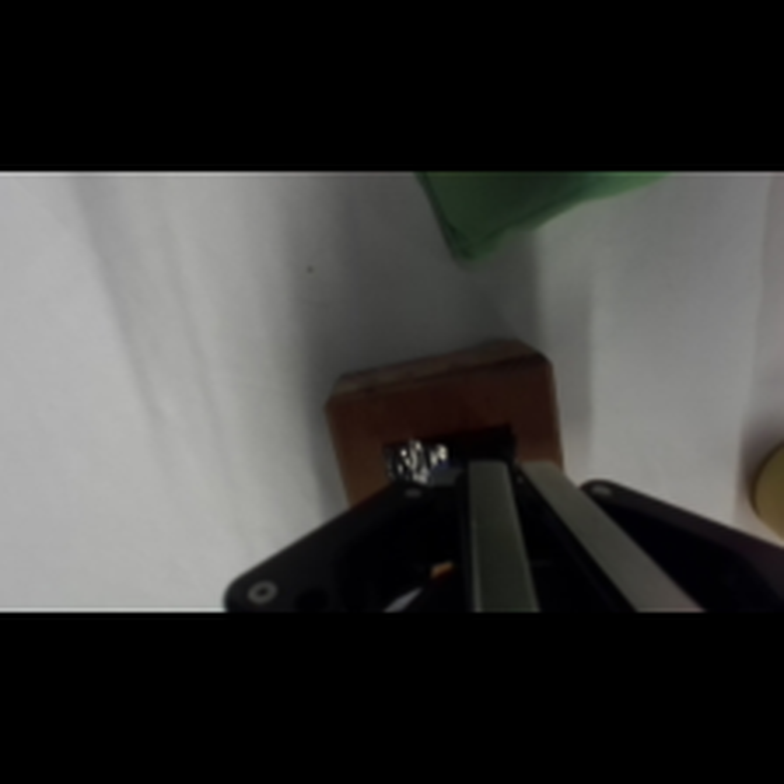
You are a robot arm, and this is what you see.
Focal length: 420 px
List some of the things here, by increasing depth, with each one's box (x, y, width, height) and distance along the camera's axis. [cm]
- brown wooden box: [326, 340, 238, 164], 16.0 cm
- green cloth: [420, 172, 245, 87], 17.5 cm

